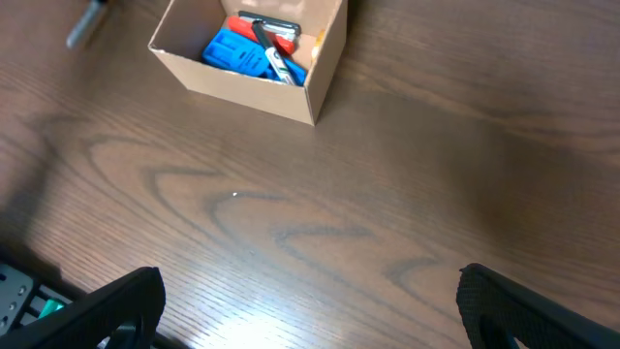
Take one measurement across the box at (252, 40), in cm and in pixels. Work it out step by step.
Real span ≈ 21.1 cm
Endpoints: (164, 15), (336, 64)
Span in pixels = √((336 − 164)² + (64 − 15)²) = 179 px
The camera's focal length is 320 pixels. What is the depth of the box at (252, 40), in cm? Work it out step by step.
Distance = focal length × real span ÷ span in pixels = 320 × 21.1 ÷ 179 = 37.7 cm
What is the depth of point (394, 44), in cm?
43.2
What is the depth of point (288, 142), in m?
0.411
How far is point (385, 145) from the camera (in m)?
0.397
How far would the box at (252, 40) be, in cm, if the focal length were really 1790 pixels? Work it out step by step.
Distance = focal length × real span ÷ span in pixels = 1790 × 21.1 ÷ 179 = 211.0 cm
